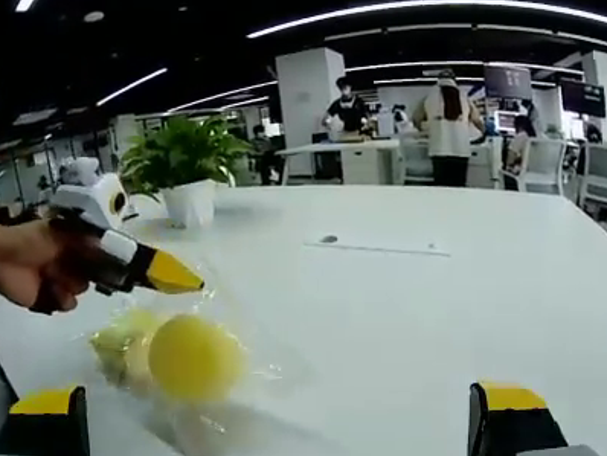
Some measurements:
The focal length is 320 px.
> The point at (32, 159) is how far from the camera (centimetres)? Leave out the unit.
435
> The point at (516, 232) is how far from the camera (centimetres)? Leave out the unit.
59
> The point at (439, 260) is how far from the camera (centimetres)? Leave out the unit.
52
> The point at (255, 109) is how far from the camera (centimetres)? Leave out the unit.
566
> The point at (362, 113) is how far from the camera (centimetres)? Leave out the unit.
406
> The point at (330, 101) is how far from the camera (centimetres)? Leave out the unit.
509
